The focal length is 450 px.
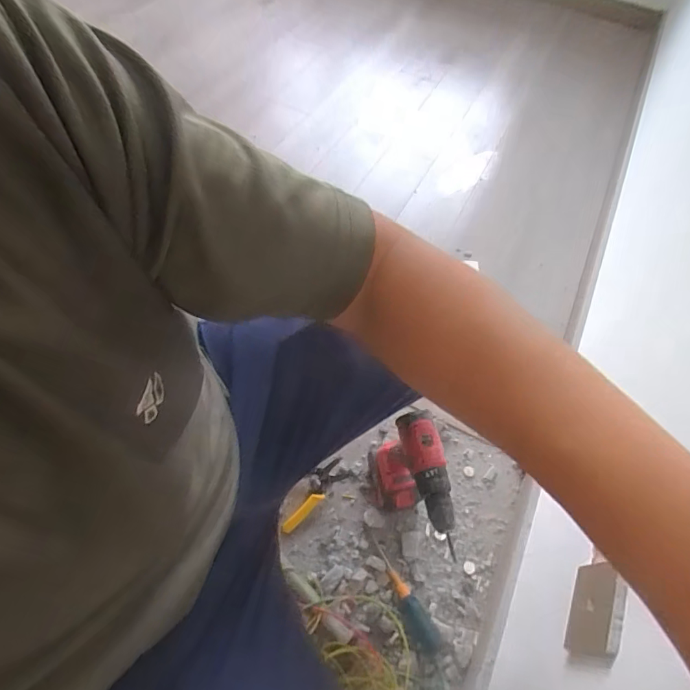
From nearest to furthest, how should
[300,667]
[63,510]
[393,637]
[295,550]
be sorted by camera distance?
[63,510]
[300,667]
[393,637]
[295,550]

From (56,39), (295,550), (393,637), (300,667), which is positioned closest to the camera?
(56,39)

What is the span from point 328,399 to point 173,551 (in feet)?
0.796

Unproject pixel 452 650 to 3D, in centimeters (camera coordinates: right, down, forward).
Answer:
(16.9, 47.8, 69.9)

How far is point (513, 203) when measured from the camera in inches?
67.02

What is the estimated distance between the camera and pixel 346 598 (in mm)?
737

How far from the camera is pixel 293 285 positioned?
25.4cm

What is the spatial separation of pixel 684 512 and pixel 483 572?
0.690 metres

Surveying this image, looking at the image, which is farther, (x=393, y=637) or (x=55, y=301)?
(x=393, y=637)

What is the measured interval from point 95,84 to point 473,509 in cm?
82.9

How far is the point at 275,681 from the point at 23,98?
54.7 cm

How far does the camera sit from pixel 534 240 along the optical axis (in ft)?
5.663

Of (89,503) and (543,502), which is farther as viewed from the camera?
(543,502)

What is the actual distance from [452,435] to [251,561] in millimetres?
509

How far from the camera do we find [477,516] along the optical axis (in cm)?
81.6

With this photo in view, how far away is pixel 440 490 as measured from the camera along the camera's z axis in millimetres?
612

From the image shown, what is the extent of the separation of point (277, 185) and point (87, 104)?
90mm

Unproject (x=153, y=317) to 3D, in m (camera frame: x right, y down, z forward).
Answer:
(-0.105, -0.015, 0.252)

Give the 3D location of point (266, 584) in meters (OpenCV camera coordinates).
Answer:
(-0.088, 0.272, 0.514)

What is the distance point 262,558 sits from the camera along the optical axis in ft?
1.700

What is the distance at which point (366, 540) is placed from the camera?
79.1 cm

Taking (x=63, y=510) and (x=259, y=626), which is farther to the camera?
(x=259, y=626)

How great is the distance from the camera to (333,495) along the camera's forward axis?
0.832m
